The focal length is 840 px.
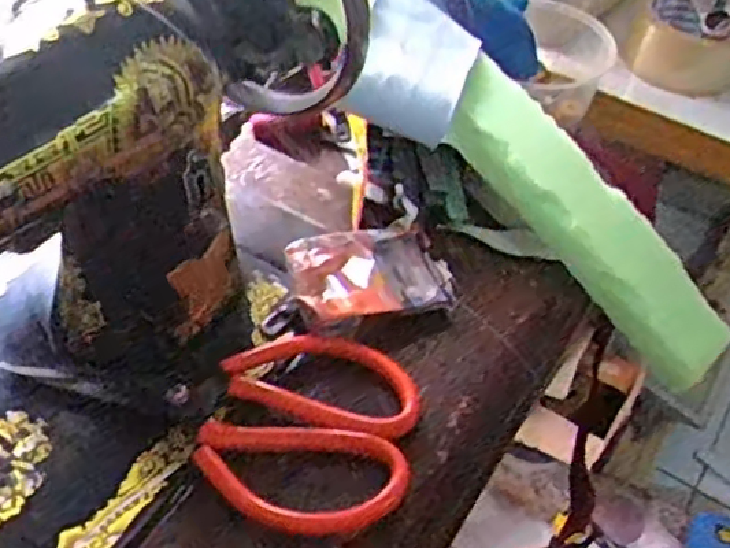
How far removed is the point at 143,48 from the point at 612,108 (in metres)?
0.436

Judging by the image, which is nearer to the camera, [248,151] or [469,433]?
[469,433]

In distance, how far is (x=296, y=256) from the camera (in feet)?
1.518

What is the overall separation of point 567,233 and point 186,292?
8.50 inches

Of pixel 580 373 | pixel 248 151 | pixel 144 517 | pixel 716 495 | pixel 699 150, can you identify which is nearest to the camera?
pixel 144 517

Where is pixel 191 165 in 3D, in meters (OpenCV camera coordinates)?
(-0.076, -0.047, 0.365)

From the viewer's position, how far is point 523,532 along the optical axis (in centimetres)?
120.2

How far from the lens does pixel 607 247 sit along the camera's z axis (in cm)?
47.4

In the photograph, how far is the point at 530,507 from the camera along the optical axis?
1190mm

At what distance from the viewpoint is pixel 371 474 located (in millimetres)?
400

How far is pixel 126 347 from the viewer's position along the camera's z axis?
1.388 feet

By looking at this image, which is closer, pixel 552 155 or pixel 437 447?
pixel 437 447

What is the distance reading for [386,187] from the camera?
546 mm

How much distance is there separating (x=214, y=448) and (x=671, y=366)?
0.881ft

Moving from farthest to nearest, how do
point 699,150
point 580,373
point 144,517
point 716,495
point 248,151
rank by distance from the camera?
point 716,495
point 580,373
point 699,150
point 248,151
point 144,517

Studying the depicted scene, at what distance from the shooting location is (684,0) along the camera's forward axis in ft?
2.203

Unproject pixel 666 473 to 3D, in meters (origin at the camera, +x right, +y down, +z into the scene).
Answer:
(0.454, 0.301, 1.255)

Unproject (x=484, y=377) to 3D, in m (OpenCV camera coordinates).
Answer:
(0.063, 0.055, 0.442)

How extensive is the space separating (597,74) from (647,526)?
0.717m

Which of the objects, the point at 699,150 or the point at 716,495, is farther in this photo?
the point at 716,495

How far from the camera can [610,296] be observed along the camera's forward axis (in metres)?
0.479

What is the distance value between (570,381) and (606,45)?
62.2 centimetres

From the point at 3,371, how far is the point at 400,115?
0.848ft
